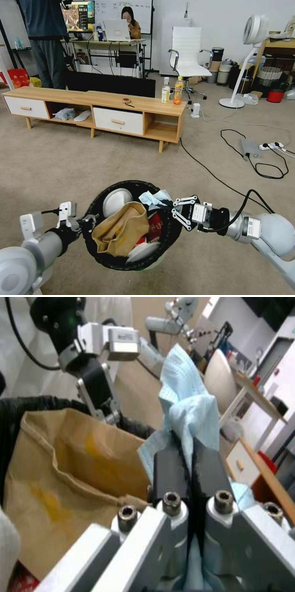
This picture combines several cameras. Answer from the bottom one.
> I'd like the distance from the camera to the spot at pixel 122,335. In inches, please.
11.7
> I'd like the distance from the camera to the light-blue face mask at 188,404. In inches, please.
5.1
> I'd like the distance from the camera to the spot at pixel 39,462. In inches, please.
8.6
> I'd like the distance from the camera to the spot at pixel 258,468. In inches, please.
60.2
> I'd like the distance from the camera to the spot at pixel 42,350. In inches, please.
19.5
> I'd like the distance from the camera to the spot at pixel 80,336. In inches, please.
10.7
